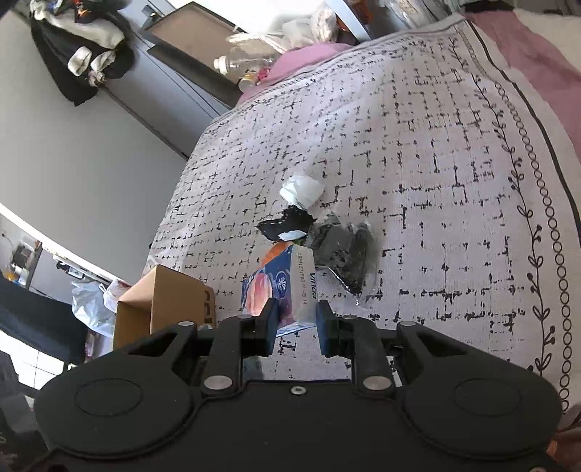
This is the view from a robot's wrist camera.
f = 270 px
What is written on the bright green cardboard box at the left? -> The cardboard box is brown, not green.
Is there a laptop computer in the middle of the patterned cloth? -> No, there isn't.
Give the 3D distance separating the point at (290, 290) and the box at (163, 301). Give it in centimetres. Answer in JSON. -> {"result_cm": 22.3}
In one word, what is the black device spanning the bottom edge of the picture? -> Gripper
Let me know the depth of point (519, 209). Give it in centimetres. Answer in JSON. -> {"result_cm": 18.4}
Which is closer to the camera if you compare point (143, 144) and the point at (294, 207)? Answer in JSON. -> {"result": "point at (294, 207)"}
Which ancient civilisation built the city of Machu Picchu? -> Machu Picchu was built by the Inca.
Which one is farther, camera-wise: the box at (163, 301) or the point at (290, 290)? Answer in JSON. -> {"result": "box"}
